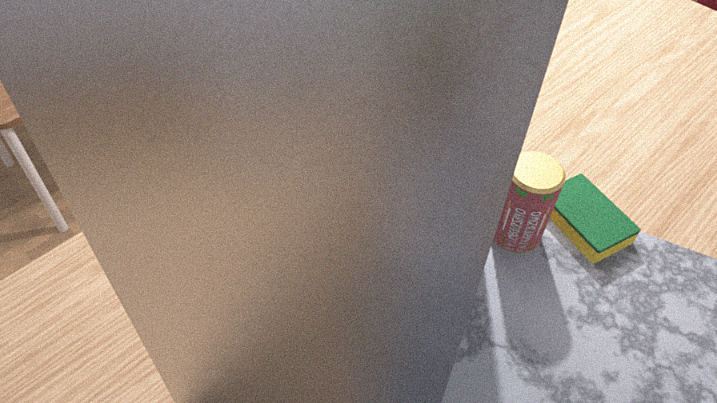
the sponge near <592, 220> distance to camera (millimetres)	775
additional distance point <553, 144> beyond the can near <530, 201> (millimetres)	207
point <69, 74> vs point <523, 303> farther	point <523, 303>
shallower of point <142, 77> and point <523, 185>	point <142, 77>
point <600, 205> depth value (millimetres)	790
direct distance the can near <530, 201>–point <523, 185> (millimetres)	22
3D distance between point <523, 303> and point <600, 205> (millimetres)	175
